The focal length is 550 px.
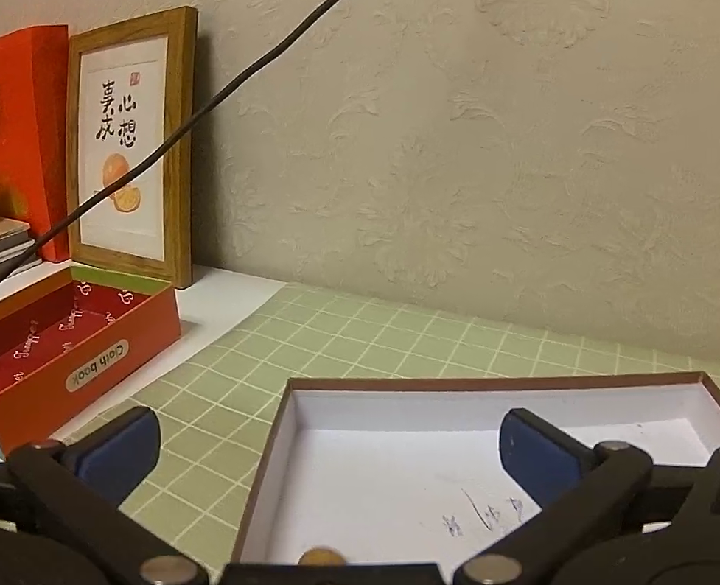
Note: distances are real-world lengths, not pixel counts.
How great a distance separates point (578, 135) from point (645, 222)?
0.106m

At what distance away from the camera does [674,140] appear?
17.06 inches

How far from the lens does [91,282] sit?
22.55 inches

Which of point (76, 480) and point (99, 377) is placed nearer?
point (76, 480)

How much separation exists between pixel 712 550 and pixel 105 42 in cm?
79.2

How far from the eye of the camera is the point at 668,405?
380 mm

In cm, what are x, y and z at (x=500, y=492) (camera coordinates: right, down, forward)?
(9.2, 13.1, 33.5)

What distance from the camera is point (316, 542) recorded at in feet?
0.997

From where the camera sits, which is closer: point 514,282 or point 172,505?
point 172,505

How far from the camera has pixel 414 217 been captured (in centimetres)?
58.2

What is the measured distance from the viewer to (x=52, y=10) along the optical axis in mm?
709

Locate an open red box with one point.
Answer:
(51, 351)

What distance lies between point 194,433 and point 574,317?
38.5 centimetres

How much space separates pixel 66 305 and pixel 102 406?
204 mm

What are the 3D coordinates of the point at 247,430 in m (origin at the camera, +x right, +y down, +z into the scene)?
(-0.085, 0.106, 0.404)

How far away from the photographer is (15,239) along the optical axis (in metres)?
0.716

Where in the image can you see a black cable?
(278, 48)

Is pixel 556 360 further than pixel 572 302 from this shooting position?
No

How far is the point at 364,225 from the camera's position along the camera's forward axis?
2.007 feet
